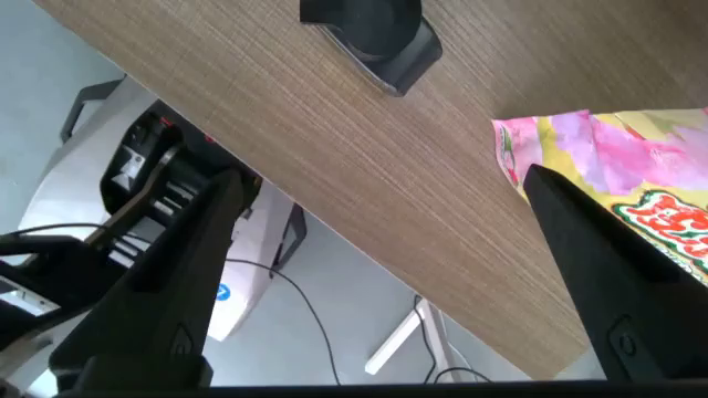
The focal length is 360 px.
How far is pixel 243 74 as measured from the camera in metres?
0.27

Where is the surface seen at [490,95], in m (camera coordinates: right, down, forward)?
(0.101, -0.075, 0.268)

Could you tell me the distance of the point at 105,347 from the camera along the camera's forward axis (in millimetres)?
64

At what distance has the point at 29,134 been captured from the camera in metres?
1.05

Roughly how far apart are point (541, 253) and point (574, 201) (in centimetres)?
23.3

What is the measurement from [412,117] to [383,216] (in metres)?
0.08

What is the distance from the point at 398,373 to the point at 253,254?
0.77 meters

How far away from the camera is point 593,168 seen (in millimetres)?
167

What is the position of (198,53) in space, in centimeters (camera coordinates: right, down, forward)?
(-11.3, -10.4, 26.3)

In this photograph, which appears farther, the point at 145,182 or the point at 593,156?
the point at 145,182

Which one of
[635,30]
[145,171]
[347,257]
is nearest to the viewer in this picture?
[635,30]

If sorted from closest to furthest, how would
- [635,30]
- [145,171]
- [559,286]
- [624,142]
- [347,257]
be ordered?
[624,142]
[635,30]
[559,286]
[145,171]
[347,257]

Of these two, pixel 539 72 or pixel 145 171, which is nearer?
pixel 539 72

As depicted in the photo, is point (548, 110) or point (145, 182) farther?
point (145, 182)

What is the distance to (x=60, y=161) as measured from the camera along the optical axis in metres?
0.84

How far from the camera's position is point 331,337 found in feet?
4.24

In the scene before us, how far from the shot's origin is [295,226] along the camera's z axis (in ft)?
3.79

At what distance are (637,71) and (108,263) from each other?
0.85m

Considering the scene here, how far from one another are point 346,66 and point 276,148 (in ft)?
0.27

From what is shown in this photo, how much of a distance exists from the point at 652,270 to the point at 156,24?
306 mm

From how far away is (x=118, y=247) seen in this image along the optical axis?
2.370 ft

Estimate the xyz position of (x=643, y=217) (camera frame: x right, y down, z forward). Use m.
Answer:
(0.133, 0.010, 0.165)

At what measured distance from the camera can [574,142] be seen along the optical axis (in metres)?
0.17
